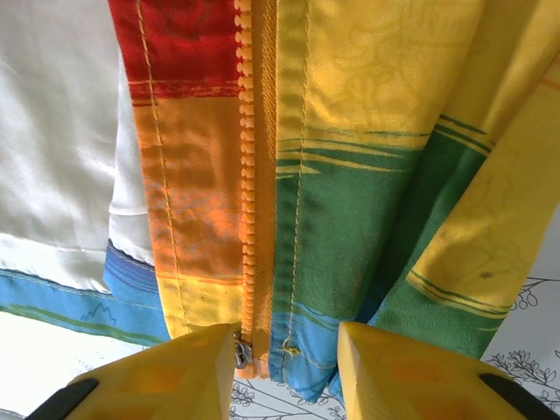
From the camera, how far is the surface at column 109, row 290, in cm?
12.9 cm
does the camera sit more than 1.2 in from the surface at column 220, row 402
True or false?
true
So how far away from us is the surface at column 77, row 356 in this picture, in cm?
15.2 cm
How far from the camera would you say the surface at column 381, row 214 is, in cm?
9.0 cm
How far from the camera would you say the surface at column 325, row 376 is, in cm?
11.8 cm
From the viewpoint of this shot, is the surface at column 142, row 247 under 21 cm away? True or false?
true
